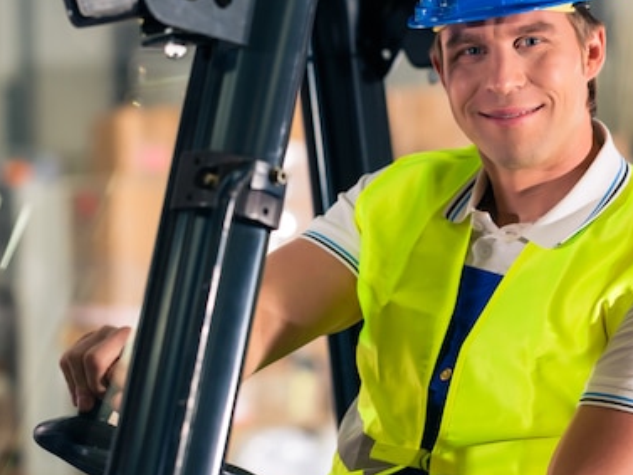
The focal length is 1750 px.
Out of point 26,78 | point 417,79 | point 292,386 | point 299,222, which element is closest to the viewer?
point 417,79

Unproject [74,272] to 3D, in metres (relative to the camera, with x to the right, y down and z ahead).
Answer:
(-1.18, 0.17, 8.53)

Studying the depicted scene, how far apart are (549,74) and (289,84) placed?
0.68 metres

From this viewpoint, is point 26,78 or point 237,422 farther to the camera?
point 26,78

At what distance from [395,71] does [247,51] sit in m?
1.53

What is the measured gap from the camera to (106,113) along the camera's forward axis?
28.7 feet

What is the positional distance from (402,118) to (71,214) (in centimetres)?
544

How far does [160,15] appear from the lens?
1728mm

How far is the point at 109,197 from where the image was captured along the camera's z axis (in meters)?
7.55

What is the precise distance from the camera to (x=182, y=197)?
1789mm

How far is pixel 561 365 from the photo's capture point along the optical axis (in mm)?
2383

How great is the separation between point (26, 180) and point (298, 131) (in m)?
5.28

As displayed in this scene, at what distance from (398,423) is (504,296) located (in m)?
0.29

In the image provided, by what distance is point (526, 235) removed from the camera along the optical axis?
8.16 feet

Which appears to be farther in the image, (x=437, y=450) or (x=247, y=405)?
(x=247, y=405)

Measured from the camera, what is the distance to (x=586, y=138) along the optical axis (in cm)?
253

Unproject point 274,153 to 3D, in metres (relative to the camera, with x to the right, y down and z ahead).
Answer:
(-0.04, -0.09, 1.81)

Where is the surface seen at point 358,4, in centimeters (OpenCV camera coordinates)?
(8, -43, 321)

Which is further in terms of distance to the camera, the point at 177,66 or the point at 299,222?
the point at 299,222

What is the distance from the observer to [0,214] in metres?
3.24

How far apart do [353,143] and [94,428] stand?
956 millimetres

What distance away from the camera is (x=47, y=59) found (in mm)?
9040

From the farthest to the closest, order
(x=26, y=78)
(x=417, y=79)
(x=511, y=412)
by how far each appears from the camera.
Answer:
(x=26, y=78)
(x=417, y=79)
(x=511, y=412)
